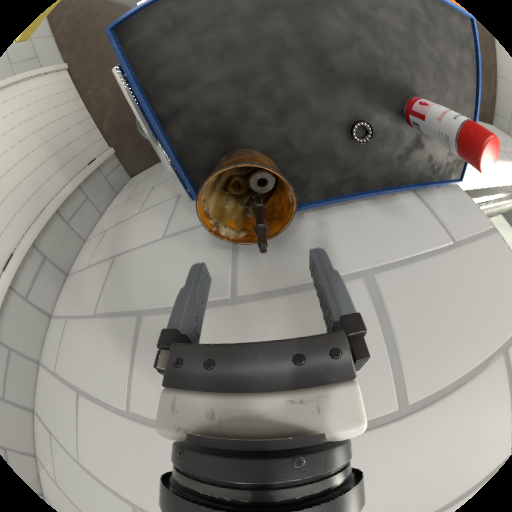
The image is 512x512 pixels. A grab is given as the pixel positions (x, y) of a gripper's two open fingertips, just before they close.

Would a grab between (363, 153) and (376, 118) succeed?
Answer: No

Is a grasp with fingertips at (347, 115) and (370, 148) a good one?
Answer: Yes

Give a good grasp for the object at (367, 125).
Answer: [[352, 145], [368, 116]]

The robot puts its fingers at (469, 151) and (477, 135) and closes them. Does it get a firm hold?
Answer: No

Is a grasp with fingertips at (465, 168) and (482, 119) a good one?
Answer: Yes

